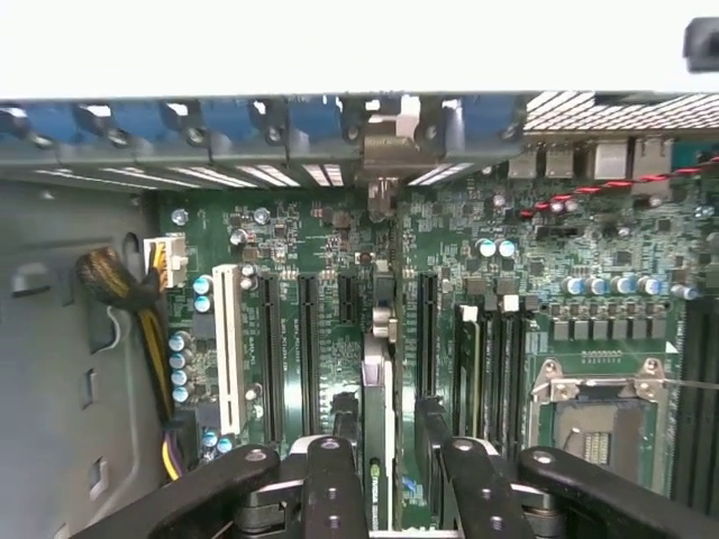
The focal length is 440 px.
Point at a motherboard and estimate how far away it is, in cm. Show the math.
Location: (512, 294)
Edge pixels: (171, 375), (683, 313)
Apparent size = sqrt((683 - 171)**2 + (375 - 313)**2) = 516 px
Actual size ~ 27.2 cm
Depth = focal length * actual size / apparent size = 440 * 27.2 / 516 = 23.2 cm
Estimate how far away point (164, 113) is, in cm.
10.4
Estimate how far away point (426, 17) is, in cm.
7.3
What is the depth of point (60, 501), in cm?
15.7
